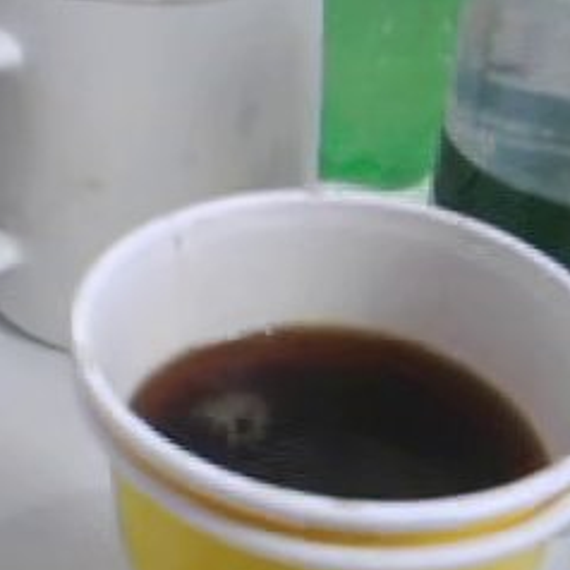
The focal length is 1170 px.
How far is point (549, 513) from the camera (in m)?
0.137
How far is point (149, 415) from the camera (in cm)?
16.5
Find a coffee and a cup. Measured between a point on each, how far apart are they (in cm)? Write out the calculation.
Coffee: at (341, 413), depth ≈ 17.6 cm
Cup: at (135, 61), depth ≈ 24.3 cm
Difference in the image plane ≈ 8.1 cm
Depth difference = 24.3 - 17.6 = 6.7 cm
Total distance = sqrt(difference in the image plane^2 + depth difference^2) = sqrt(8.1^2 + 6.7^2) = 10.5 cm
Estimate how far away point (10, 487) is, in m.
0.247
